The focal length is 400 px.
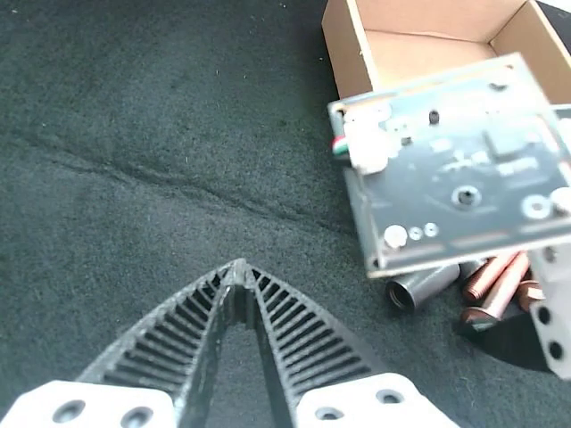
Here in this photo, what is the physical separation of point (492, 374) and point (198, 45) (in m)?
0.231

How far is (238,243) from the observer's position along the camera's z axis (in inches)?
7.40

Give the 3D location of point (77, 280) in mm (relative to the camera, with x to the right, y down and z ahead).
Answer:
(-82, 30, 166)

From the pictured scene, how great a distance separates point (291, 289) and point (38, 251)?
0.117 metres

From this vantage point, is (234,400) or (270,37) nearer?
(234,400)

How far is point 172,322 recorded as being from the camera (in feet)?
0.319

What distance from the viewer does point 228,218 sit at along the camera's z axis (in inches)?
7.59

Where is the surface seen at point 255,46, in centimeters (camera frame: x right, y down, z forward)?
(-1.4, -9.8, 24.9)

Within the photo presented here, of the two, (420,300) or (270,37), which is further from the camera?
(270,37)

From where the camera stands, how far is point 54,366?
0.151 m

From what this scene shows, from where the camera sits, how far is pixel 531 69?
0.861ft

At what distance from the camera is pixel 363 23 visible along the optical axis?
27.4cm

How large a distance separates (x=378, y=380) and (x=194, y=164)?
5.81 inches

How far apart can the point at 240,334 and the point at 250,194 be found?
0.221ft

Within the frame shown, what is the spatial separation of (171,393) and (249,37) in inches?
8.79

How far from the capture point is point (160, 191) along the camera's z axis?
190mm

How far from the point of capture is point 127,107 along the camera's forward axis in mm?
207

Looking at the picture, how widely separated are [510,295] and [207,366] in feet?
0.532

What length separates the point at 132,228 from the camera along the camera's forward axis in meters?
0.179

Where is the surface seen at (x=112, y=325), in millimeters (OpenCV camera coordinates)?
(-66, 47, 161)
